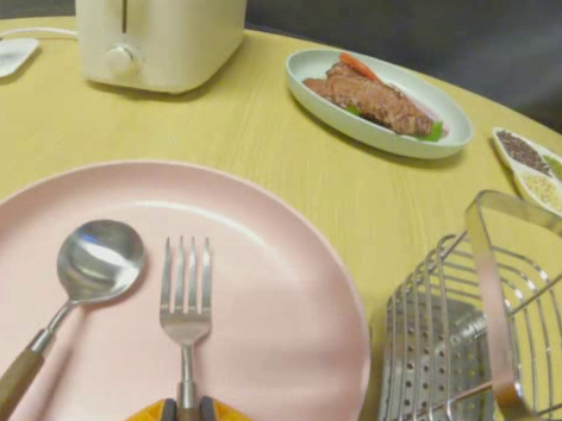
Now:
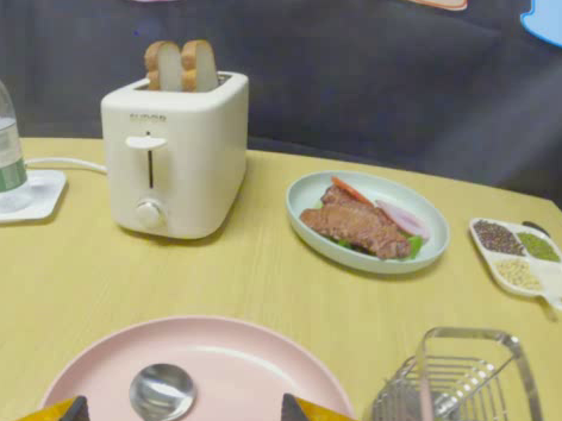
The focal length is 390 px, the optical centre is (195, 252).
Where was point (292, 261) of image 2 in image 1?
[288, 126]
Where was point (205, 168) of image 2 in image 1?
[189, 15]
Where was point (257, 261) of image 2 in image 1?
[246, 122]
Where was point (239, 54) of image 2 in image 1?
out of view
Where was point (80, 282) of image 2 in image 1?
[29, 138]
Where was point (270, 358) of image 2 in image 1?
[251, 223]
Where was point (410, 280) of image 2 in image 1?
[427, 168]
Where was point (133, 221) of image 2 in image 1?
[102, 69]
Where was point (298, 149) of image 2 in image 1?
[304, 38]
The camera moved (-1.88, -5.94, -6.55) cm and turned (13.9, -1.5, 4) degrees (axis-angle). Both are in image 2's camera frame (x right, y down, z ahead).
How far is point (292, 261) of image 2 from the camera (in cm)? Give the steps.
Match in image 1: (288, 126)
Lens distortion: too large to triangulate
Depth ≈ 39.6 cm
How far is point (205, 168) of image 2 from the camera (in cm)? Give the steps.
Match in image 1: (189, 15)
Lens distortion: too large to triangulate
Depth ≈ 36.7 cm
